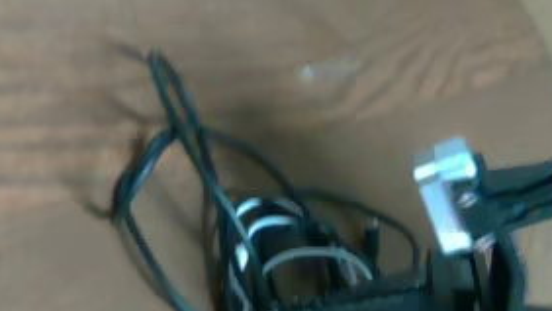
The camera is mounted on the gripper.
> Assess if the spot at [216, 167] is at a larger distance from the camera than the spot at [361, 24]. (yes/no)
No.
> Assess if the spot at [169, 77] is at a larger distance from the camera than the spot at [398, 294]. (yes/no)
Yes.
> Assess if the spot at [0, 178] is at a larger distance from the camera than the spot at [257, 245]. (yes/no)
No.
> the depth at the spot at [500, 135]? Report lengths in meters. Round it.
Approx. 0.67 m.
